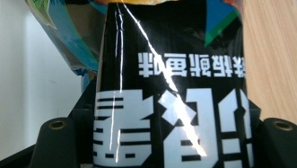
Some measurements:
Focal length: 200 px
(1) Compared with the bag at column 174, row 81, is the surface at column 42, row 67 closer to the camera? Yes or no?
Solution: no
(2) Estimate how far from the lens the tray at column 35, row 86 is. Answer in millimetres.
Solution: Estimated at 195 mm.
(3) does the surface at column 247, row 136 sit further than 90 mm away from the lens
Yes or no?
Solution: no
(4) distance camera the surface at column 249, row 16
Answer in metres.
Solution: The surface at column 249, row 16 sits about 0.324 m away.
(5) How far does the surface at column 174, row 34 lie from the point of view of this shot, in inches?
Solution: 2.4 in.
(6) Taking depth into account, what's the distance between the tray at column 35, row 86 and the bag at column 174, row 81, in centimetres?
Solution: I get 18.3 cm.
